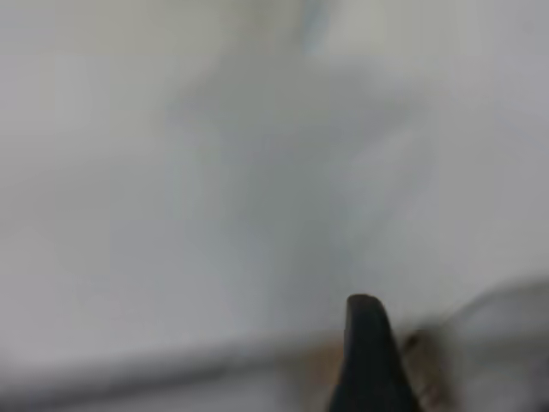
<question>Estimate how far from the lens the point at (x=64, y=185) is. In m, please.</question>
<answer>0.372 metres.</answer>
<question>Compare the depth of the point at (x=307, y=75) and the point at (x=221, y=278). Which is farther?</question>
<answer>The point at (x=221, y=278).</answer>
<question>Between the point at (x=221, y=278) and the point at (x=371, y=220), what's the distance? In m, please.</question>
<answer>0.123 metres.</answer>
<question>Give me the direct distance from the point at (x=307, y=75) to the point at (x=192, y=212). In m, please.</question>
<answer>0.127 metres.</answer>
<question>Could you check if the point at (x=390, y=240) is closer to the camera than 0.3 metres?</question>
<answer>Nope.</answer>
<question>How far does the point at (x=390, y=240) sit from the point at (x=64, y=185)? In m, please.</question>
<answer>0.235 metres.</answer>
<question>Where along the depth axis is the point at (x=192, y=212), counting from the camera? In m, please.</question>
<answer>0.378 metres.</answer>
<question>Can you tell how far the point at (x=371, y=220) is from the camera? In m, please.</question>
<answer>0.376 metres.</answer>
